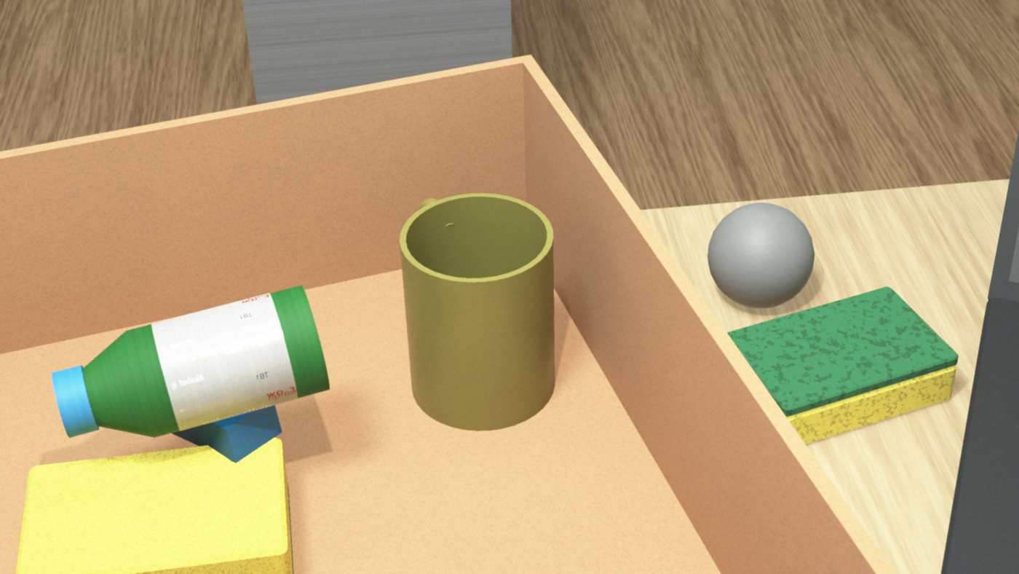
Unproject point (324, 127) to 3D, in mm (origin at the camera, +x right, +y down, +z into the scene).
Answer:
(-96, -83, 830)

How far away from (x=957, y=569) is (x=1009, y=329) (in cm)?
17.7

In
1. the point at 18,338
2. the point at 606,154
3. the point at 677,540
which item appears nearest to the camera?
the point at 677,540

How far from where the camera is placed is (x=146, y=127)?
0.80 metres

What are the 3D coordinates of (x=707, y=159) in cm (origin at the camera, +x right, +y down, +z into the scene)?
(27.0, -17.3, 217.6)

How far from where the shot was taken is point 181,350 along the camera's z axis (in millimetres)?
694

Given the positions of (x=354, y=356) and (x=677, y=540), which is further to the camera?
(x=354, y=356)

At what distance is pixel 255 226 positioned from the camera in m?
0.85

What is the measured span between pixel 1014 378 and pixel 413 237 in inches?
12.12

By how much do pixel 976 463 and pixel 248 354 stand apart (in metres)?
0.34

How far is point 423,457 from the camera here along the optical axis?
77.5 centimetres

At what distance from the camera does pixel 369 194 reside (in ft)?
2.83

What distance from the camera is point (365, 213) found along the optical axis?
2.851ft

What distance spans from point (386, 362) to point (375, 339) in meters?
0.02

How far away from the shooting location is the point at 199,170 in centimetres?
82.1

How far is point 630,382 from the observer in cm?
78.0

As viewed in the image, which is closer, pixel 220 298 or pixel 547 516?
pixel 547 516
